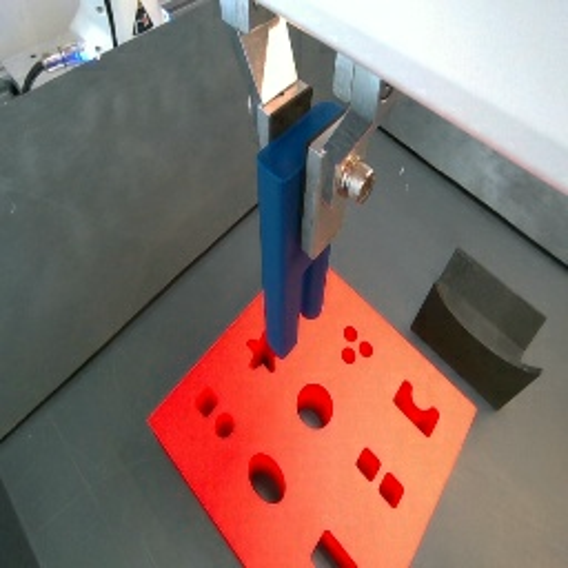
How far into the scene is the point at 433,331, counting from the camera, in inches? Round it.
Estimated at 16 in.
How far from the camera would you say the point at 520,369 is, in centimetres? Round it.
35 cm from the camera.
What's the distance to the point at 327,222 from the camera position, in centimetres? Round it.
It's roughly 14 cm from the lens.
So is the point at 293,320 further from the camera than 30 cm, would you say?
no
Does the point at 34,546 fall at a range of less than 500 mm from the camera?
yes
